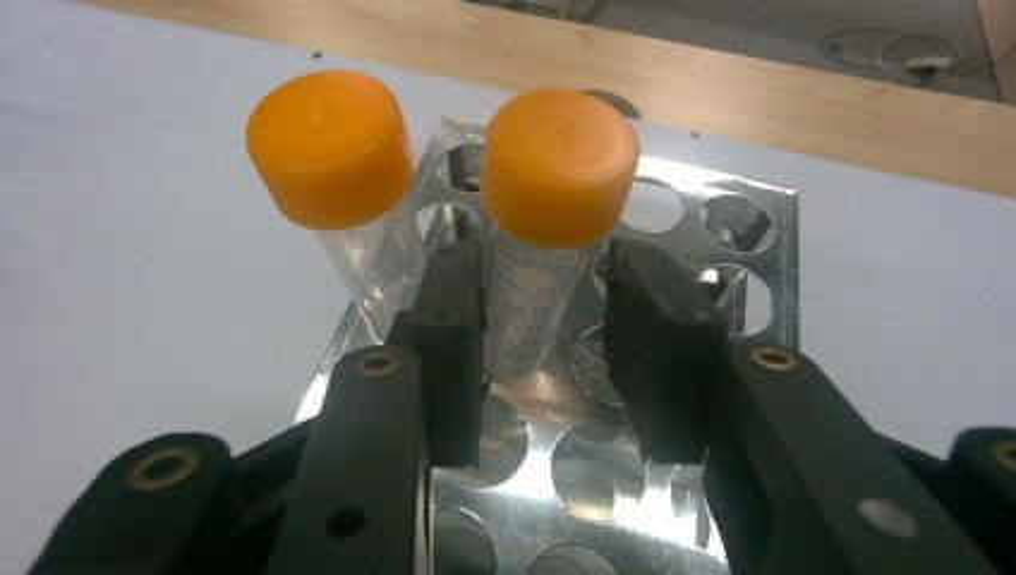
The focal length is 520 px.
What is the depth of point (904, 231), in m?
0.229
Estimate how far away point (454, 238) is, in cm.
13.1
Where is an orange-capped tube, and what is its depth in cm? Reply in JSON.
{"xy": [561, 142], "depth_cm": 6.7}
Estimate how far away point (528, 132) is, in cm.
6.7
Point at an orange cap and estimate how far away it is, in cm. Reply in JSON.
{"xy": [329, 149], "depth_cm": 6.5}
